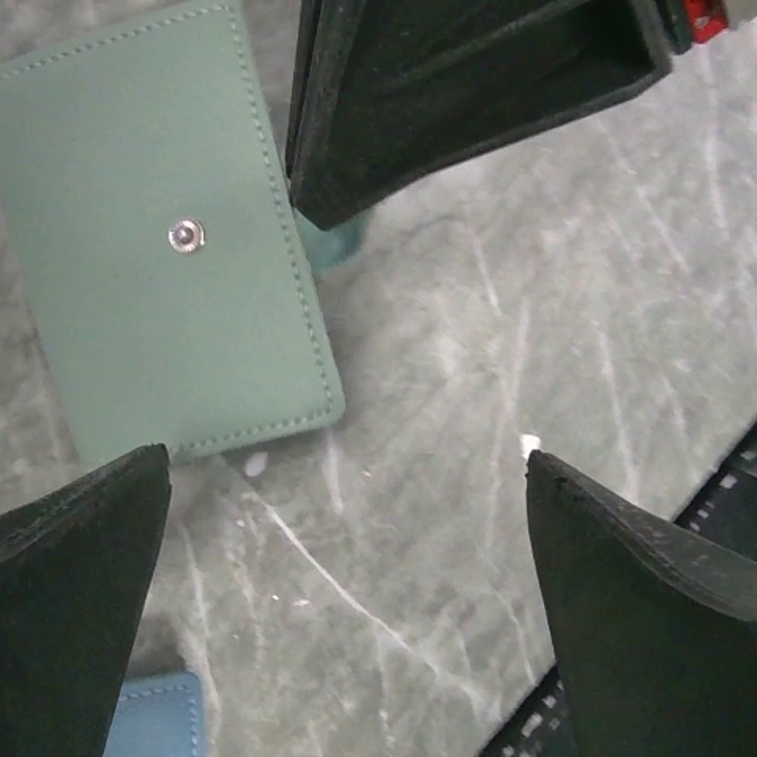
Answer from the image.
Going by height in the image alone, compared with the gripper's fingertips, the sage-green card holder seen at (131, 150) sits higher.
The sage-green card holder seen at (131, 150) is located 3.5in from the end effector's fingertips.
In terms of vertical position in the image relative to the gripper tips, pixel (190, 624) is further down.
